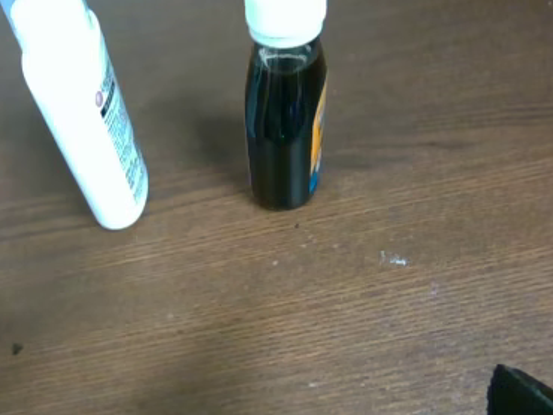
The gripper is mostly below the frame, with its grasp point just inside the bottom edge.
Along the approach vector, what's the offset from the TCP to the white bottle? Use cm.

Approximately 11.9 centimetres.

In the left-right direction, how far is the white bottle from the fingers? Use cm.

5.7 centimetres left.

